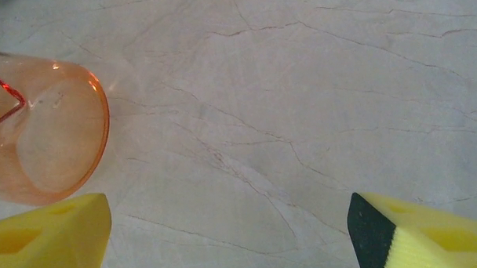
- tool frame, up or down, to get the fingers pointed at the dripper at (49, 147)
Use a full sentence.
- In the gripper's own frame, the vertical direction toward the dripper at (49, 147) is down.
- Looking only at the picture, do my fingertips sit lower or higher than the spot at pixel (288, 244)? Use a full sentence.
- The fingertips are higher in the picture.
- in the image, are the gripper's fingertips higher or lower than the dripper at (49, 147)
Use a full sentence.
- In the image, the gripper's fingertips appear lower than the dripper at (49, 147).
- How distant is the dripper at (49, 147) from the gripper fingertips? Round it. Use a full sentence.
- The gap from the gripper tips to the dripper at (49, 147) is around 21 cm.
